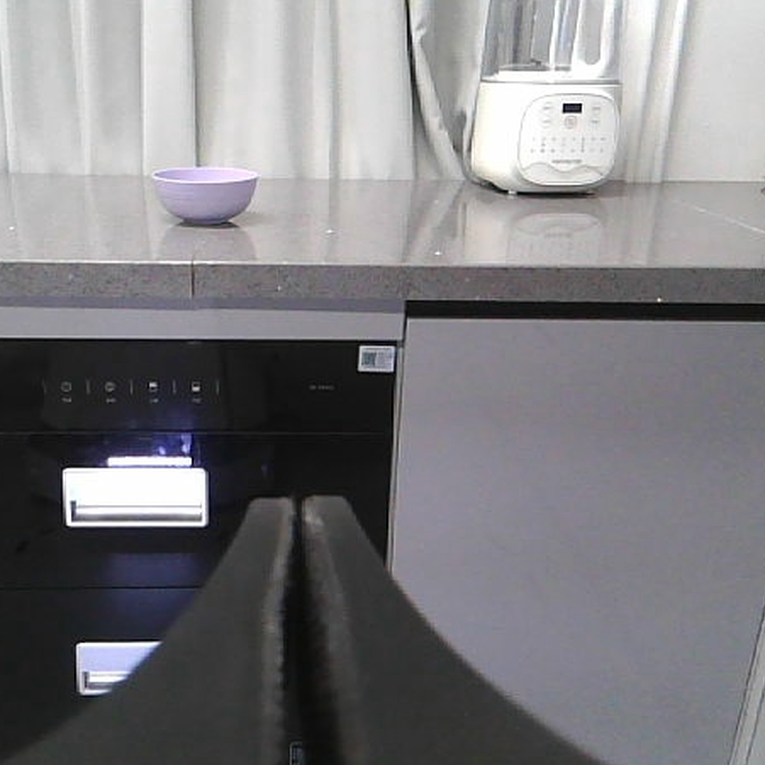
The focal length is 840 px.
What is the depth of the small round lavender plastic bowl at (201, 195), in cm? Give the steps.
Physical span ~ 11.5 cm
Edge pixels: (156, 195), (251, 195)
Span in the image = 251 - 156 = 95 px
Distance from the camera = focal length * physical span / span in the image = 840 * 11.5 / 95 = 101.7 cm
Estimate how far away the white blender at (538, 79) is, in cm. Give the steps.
Physical span ~ 20.1 cm
Edge pixels: (481, 77), (619, 82)
Span in the image = sqrt((619 - 481)**2 + (82 - 77)**2) = 138 px
Distance from the camera = focal length * physical span / span in the image = 840 * 20.1 / 138 = 122.3 cm
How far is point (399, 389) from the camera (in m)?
0.928
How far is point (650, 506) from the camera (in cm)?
97.7
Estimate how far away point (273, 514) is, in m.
0.110
